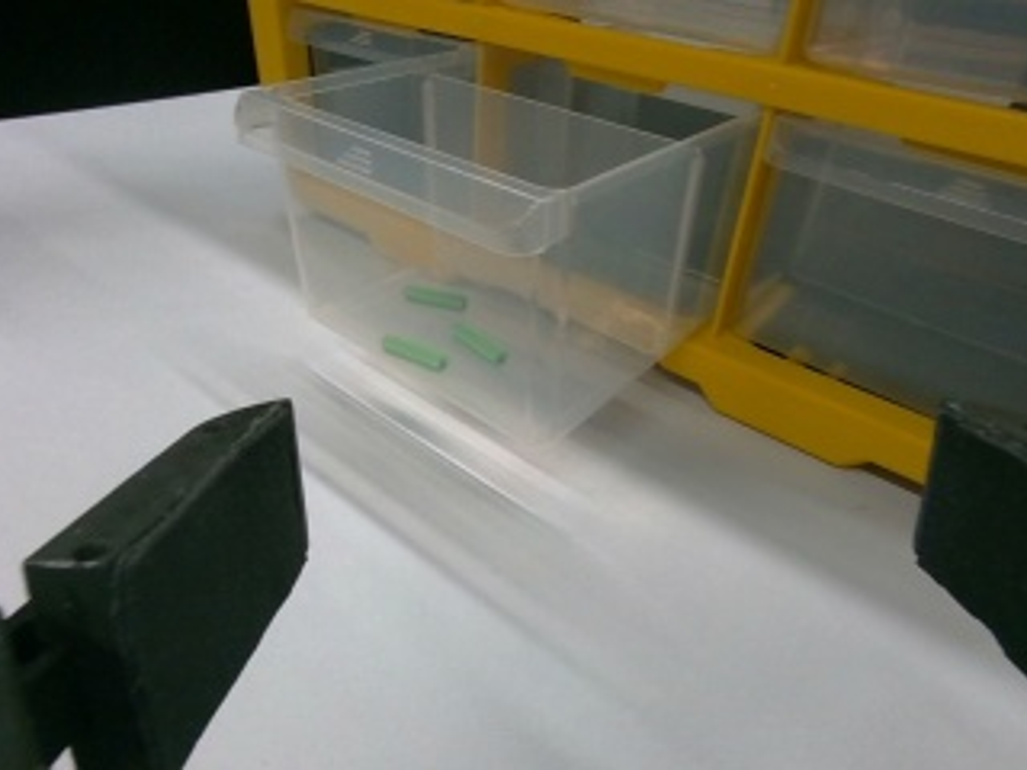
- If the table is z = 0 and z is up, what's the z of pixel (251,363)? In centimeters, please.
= 0.0
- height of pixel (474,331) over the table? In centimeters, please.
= 5.4
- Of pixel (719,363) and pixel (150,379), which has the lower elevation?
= pixel (150,379)
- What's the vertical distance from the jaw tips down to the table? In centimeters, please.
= 8.6
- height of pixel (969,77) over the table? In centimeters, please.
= 12.4
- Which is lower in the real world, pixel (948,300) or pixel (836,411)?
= pixel (836,411)
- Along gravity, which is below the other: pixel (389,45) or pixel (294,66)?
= pixel (294,66)
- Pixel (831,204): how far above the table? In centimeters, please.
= 8.2
